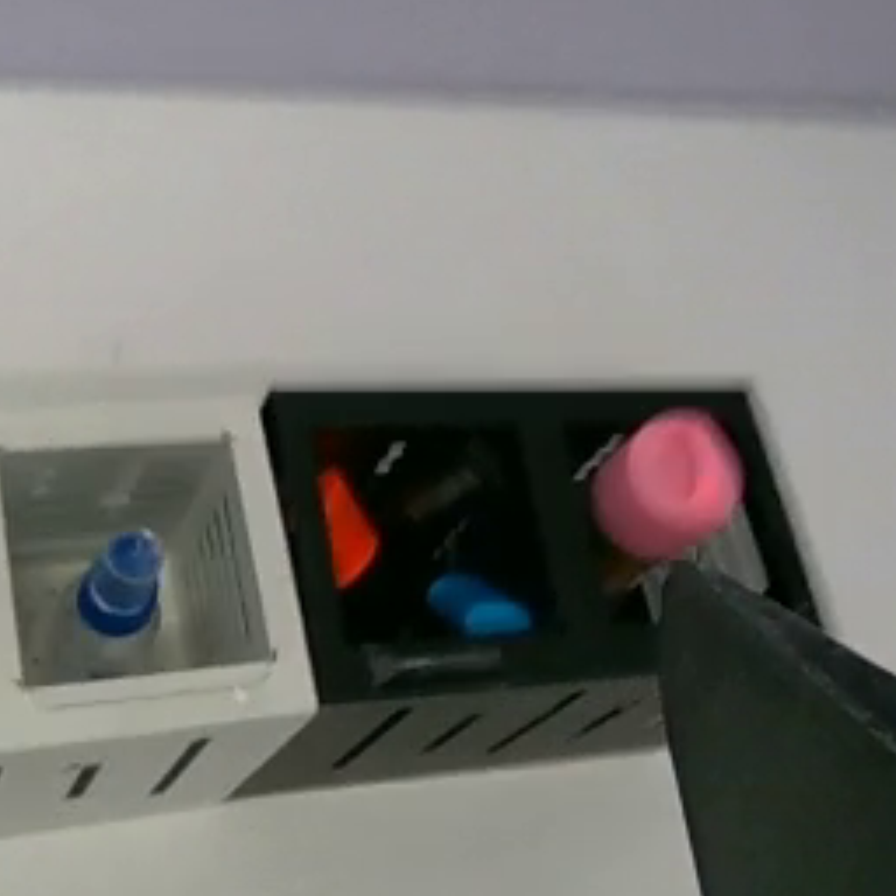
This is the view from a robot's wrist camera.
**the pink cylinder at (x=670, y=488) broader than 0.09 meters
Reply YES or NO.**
NO

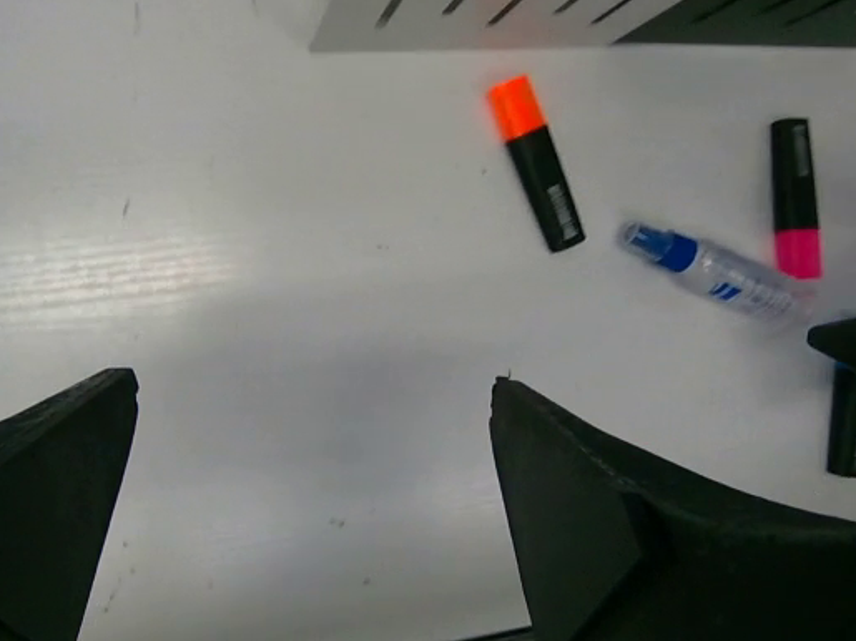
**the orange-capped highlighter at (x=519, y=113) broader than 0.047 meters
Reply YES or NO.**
NO

